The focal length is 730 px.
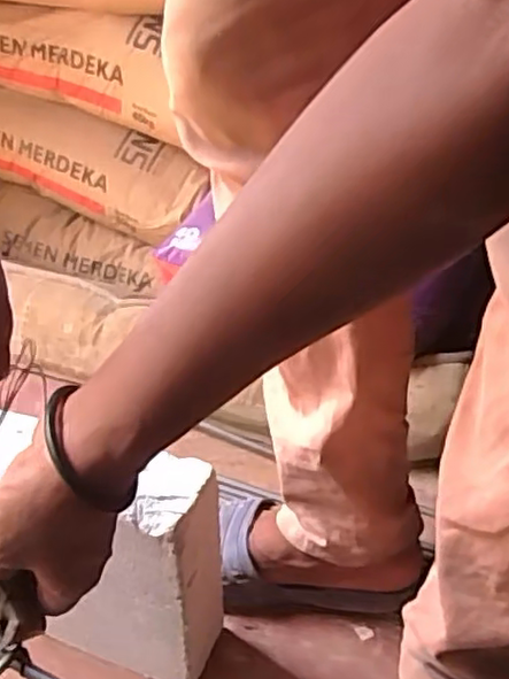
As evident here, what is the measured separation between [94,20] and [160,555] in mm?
924

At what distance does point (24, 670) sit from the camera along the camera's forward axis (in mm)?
357

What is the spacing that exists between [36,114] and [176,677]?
0.912m

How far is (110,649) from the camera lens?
0.597m

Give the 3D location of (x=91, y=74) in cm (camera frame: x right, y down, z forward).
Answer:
(-26.4, -41.3, 115.9)

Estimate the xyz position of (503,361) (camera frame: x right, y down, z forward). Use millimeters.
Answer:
(129, 14, 417)

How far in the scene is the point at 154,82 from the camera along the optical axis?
1.190m

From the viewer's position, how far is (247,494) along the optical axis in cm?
73.1

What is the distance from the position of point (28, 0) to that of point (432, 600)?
3.366 ft

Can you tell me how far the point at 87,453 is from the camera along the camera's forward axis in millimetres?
298

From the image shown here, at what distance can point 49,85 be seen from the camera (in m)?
1.145

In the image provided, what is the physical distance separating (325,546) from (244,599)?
0.331ft

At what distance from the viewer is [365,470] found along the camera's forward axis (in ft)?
1.942

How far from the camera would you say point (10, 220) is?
1.168 m

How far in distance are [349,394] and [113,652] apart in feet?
0.992

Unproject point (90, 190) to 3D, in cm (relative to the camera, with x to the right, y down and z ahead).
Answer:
(-28.4, -24.8, 122.6)

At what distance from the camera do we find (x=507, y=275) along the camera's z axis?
358mm

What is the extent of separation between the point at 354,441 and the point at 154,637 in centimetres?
22.3
